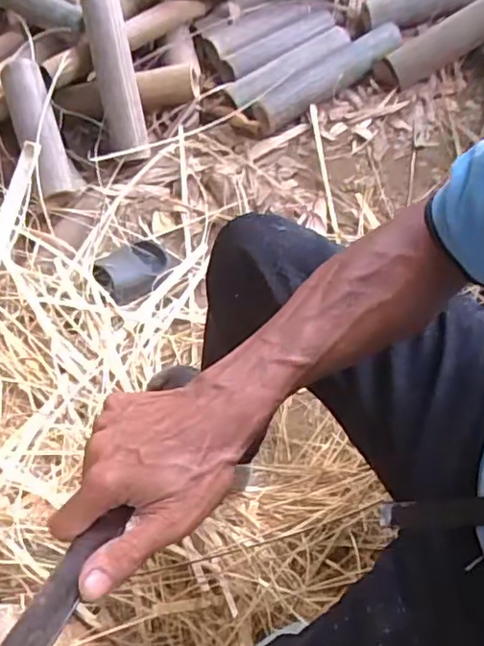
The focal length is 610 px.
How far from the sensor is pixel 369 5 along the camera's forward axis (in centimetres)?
137.5

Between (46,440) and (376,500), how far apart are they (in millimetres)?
517

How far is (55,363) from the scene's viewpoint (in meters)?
1.027

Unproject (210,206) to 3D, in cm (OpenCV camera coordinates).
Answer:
(-6.3, -23.3, 125.2)

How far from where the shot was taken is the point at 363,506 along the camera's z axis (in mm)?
913

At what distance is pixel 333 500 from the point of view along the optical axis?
0.941 metres

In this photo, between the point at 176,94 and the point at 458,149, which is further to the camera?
the point at 176,94

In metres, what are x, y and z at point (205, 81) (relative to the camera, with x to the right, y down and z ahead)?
(-0.080, -0.530, 1.383)

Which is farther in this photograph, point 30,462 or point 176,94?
point 176,94

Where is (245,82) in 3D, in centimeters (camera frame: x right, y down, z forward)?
(0.6, -50.7, 133.2)

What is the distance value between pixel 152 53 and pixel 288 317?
114.7cm

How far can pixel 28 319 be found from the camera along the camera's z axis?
3.499ft

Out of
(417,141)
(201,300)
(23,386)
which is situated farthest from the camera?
(417,141)

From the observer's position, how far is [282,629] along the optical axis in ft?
2.904

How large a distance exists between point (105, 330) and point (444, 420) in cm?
67.4

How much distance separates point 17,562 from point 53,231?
1.972 ft

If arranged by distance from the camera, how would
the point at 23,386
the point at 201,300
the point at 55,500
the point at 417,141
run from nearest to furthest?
the point at 55,500
the point at 23,386
the point at 201,300
the point at 417,141

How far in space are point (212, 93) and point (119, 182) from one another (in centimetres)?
28.6

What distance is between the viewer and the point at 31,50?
4.025ft

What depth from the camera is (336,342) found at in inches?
16.39

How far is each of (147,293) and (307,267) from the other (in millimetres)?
565

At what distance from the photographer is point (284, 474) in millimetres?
999

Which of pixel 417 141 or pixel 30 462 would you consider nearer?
pixel 30 462
